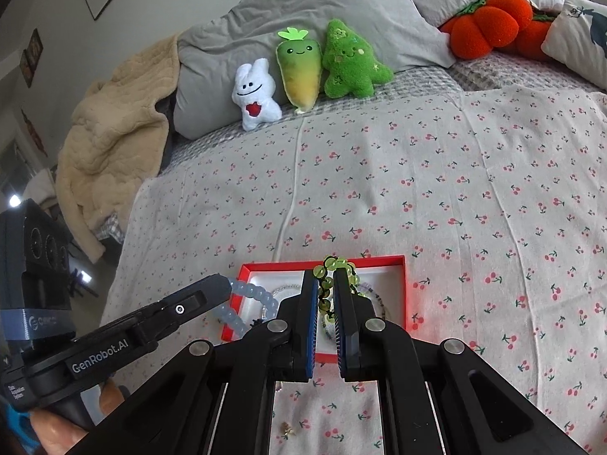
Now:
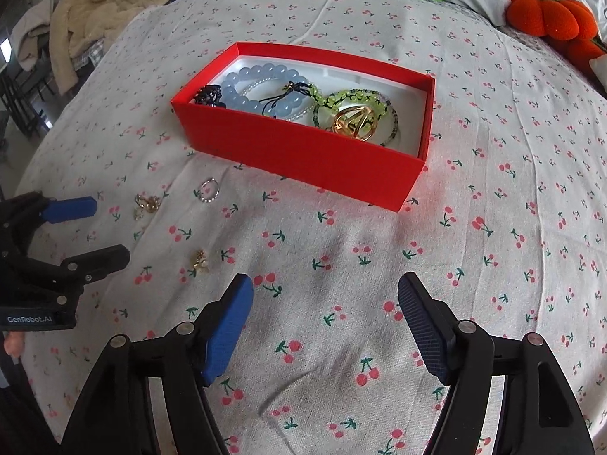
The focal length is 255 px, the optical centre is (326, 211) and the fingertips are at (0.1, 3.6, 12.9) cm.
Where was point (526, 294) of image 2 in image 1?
[522, 381]
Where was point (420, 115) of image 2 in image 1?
[401, 291]
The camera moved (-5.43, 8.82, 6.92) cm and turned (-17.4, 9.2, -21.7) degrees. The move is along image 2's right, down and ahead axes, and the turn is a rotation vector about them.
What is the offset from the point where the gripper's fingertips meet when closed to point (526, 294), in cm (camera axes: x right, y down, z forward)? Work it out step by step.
Same point in image 1: (522, 381)
Lens distortion: too large to triangulate
Depth by eye ≈ 13.2 cm
Right of the camera ≈ 14.2 cm
Down from the camera ≈ 5.9 cm
Offset = (right, down, depth) - fingertips = (14.2, 5.9, 13.2) - (0.1, 3.6, 12.9) = (14.1, 2.3, 0.3) cm
Is that point where the fingertips would close? no
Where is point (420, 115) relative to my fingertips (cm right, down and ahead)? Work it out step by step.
Same point in image 1: (401, 291)
Lens distortion: too large to triangulate
Depth by eye ≈ 16.1 cm
Right of the camera ≈ 6.6 cm
Down from the camera ≈ -6.7 cm
Offset = (right, down, depth) - fingertips = (6.6, -6.7, 16.1) - (0.1, 3.6, 12.9) = (6.5, -10.3, 3.2) cm
Is that point where the fingertips would close? no
